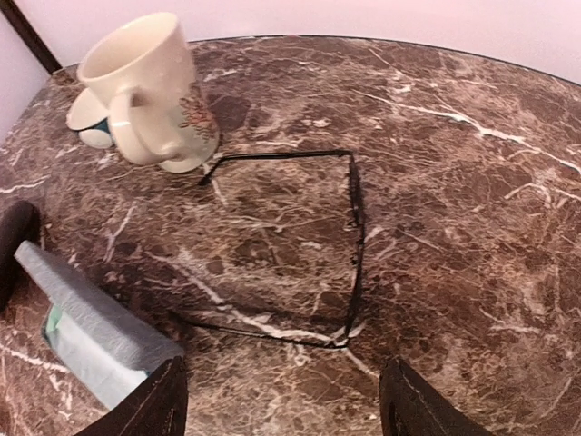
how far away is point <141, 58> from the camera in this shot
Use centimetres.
about 18.1cm

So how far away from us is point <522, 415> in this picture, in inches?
about 5.9in

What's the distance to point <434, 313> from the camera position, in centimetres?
about 20.4cm

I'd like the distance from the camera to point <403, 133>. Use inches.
about 11.0in

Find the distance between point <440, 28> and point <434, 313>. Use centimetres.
about 36.5cm

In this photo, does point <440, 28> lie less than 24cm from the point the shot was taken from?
nope

